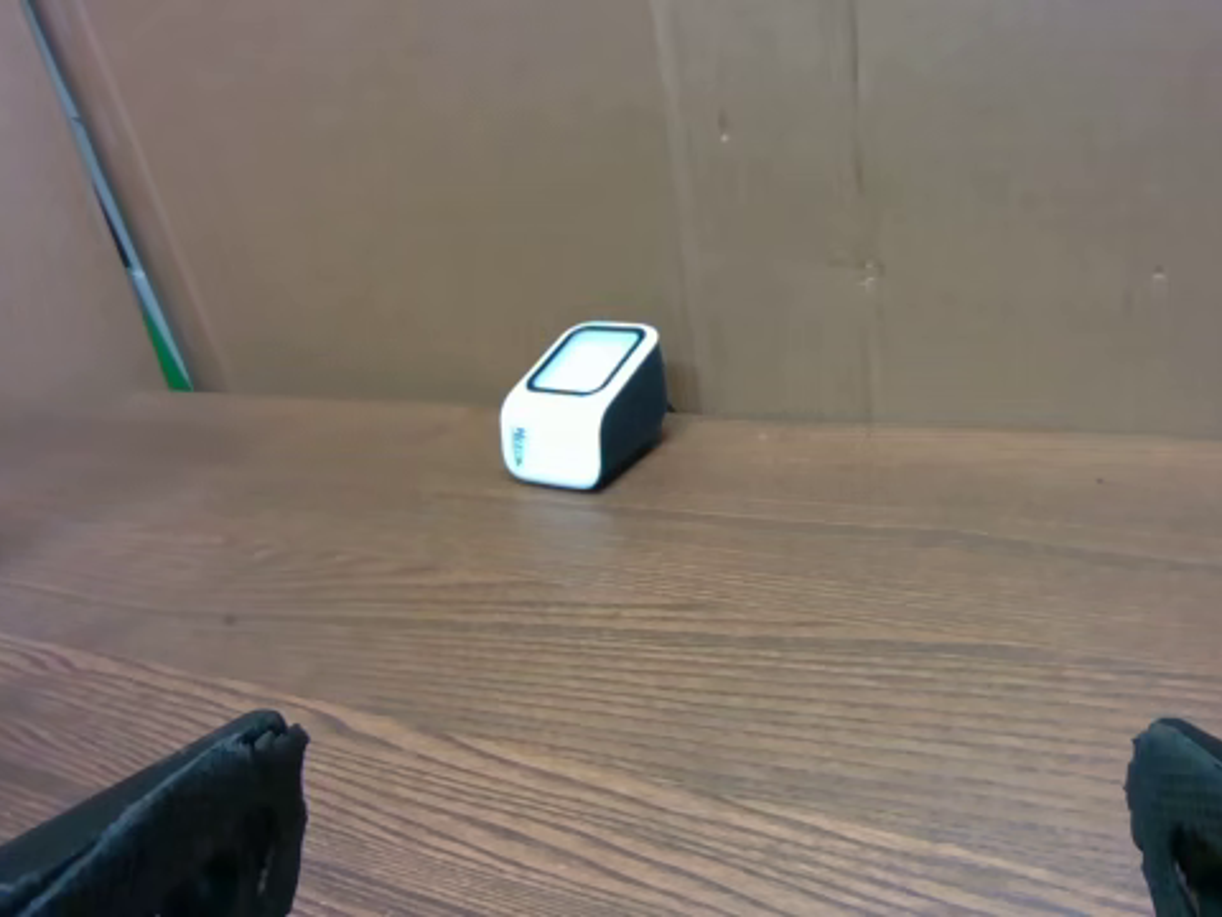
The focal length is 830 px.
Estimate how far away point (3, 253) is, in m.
0.873
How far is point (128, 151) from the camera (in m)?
0.892
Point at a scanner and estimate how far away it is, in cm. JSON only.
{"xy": [584, 403], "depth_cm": 58.0}
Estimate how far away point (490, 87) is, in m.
0.660
